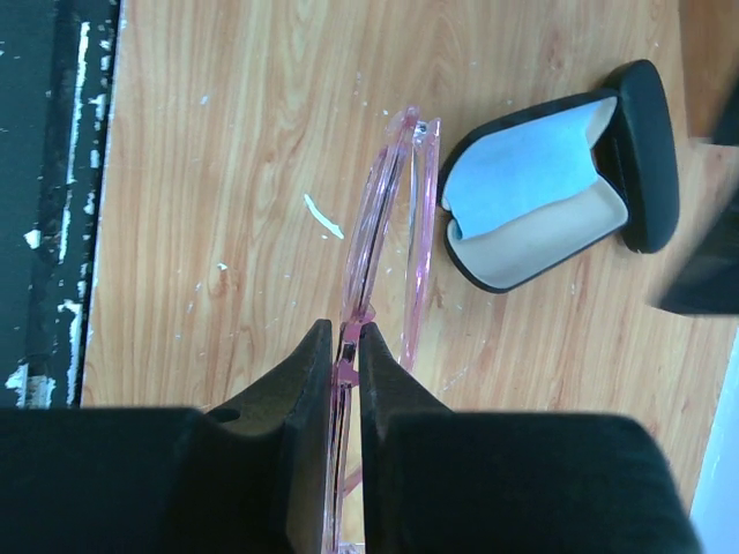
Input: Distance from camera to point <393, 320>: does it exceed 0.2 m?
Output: yep
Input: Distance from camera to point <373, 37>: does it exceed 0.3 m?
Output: nope
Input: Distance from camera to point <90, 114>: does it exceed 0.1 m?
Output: yep
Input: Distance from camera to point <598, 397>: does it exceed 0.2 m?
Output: yep
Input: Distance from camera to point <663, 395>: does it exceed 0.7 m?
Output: nope
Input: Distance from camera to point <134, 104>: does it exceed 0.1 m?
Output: yep
